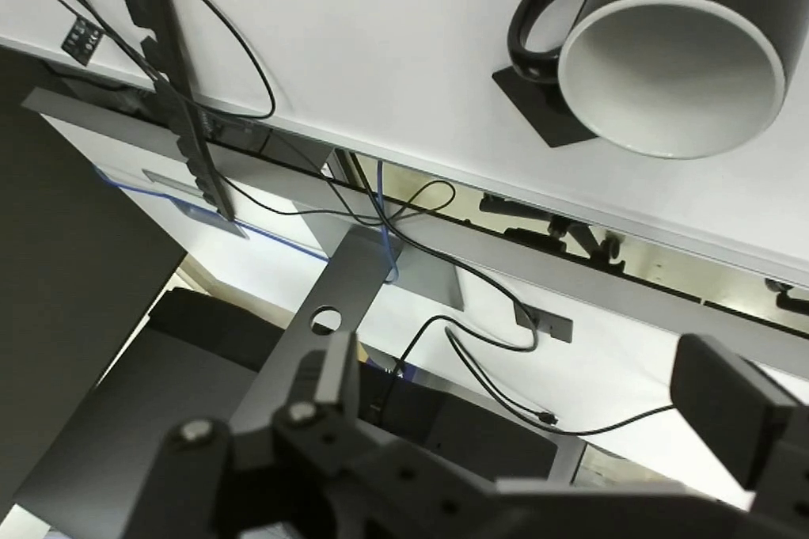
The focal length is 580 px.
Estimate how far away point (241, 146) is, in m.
0.819
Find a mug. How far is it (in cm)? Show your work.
Position in the image: (674, 78)
Endpoints: (526, 79), (791, 79)
Size in the image = 791 - 526 = 265 px
Real size ≈ 11.1 cm
Distance = focal length * real size / size in the image = 580 * 11.1 / 265 = 24.3 cm
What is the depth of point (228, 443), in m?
0.105
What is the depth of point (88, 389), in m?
1.357
